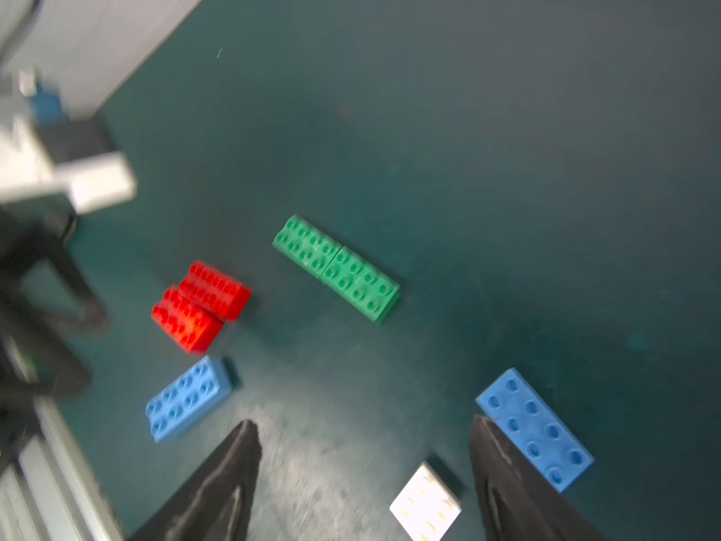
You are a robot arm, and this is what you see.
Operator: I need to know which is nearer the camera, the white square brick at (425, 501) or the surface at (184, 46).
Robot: the white square brick at (425, 501)
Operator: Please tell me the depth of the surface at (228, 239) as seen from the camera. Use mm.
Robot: about 337 millimetres
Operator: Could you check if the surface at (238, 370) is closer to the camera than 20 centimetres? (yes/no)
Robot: no
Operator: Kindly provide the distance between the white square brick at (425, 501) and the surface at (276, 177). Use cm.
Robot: about 32.2 centimetres
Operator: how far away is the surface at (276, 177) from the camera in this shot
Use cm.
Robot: about 35.6 centimetres
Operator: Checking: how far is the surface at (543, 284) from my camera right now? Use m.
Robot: about 0.256 metres
